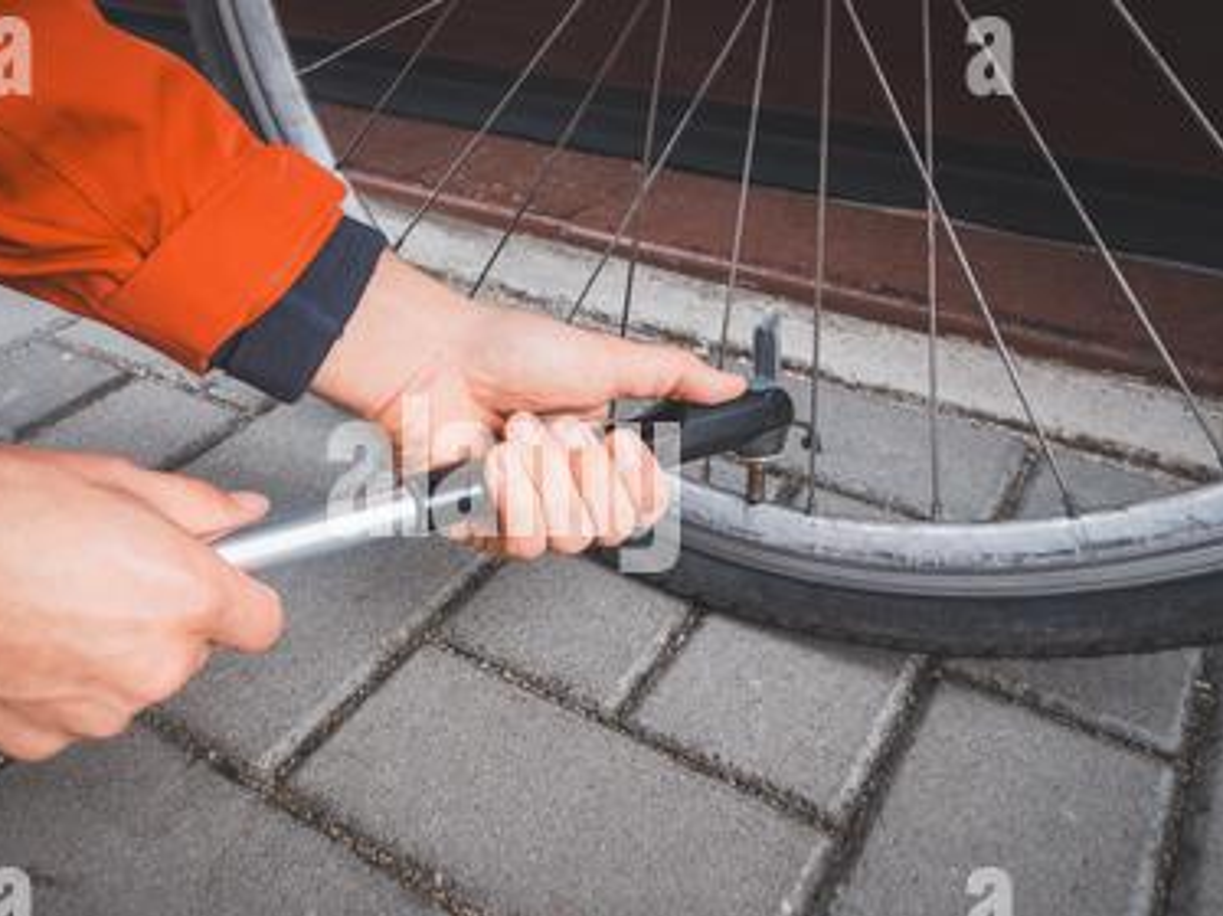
The camera's distance to the bicycle pump comes out to 573 mm.
Going straight from the navy blue cuff @ (305, 315) to the bicycle pump @ (469, 485) covers 97 mm.
Measured from the camera, the point at (544, 348) is 619 mm away.
The navy blue cuff @ (305, 315) sits 587 mm from the camera.
